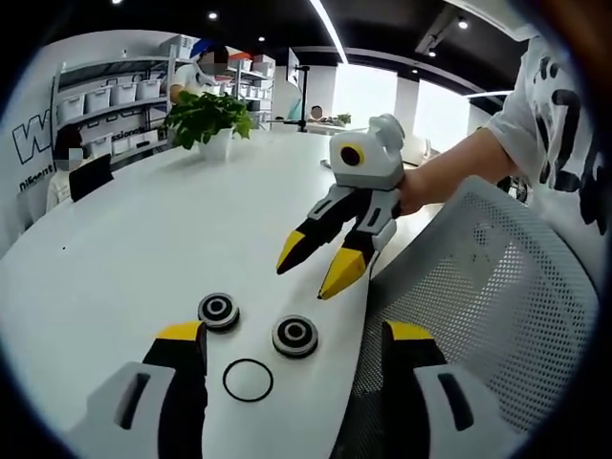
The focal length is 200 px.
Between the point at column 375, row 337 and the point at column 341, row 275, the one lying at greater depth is the point at column 375, row 337.
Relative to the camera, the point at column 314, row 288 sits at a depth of 24.1 cm.
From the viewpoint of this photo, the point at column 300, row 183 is 54.1 cm away.
